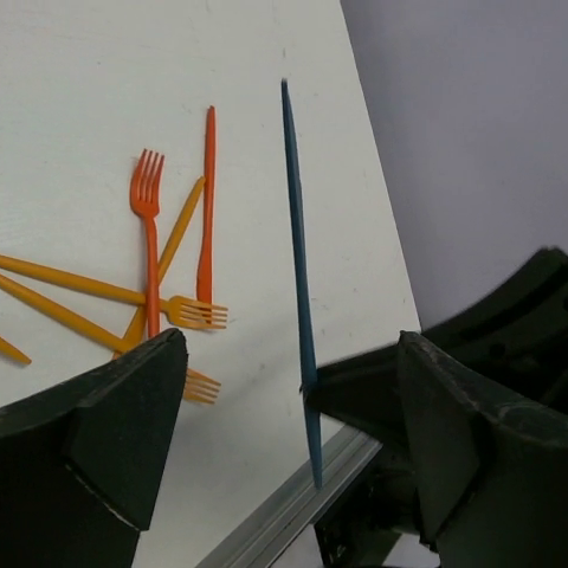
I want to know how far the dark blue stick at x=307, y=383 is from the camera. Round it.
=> 20 cm
